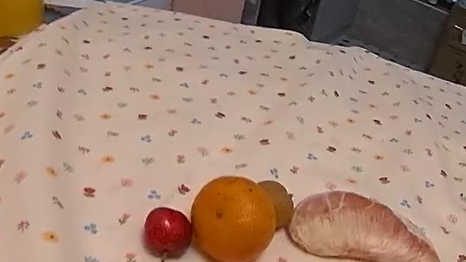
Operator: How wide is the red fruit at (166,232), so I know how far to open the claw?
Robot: 2.3 centimeters
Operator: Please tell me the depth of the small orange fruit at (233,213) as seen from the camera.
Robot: 23.3 centimeters
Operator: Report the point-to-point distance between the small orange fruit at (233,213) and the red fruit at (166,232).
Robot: 3.3 centimeters
